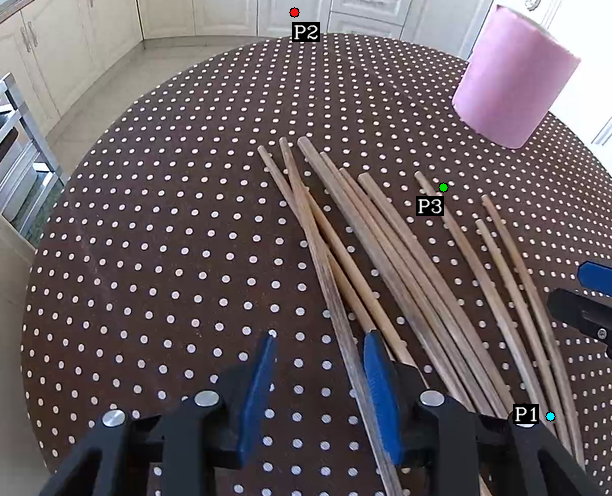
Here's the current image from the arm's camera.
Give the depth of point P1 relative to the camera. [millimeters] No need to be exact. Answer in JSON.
{"estimate_mm": 118}
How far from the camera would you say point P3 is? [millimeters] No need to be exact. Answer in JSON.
{"estimate_mm": 185}
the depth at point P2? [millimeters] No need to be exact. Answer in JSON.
{"estimate_mm": 1347}
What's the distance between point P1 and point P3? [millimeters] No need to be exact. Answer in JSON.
{"estimate_mm": 157}
